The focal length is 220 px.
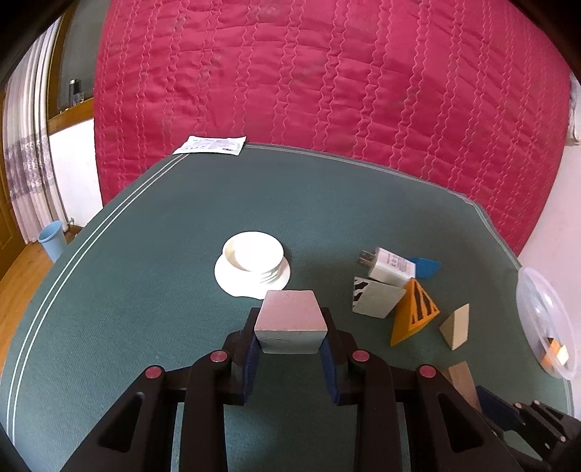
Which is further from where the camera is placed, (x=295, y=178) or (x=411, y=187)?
(x=411, y=187)

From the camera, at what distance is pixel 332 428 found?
0.348 ft

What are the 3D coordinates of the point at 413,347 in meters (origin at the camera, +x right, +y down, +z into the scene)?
(0.101, 0.077, 0.155)

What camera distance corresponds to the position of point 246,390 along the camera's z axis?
68mm

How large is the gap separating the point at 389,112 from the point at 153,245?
1.773 ft

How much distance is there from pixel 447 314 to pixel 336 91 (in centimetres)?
48.6

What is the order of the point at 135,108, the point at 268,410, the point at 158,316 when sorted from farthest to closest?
1. the point at 135,108
2. the point at 158,316
3. the point at 268,410

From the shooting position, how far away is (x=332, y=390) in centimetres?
6.8

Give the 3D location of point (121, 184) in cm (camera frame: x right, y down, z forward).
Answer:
(-56.1, -23.1, 55.6)

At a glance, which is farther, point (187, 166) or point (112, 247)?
point (187, 166)

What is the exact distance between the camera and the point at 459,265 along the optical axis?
248 millimetres

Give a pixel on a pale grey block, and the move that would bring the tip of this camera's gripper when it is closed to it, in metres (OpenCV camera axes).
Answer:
(289,319), offset (0.000, -0.006, -0.034)

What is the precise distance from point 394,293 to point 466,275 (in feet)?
0.60

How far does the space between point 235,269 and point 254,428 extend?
112mm

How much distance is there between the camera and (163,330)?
0.14 m

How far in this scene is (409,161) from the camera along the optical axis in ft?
1.58

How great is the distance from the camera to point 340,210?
295 mm

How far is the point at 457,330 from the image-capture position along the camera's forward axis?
0.504ft
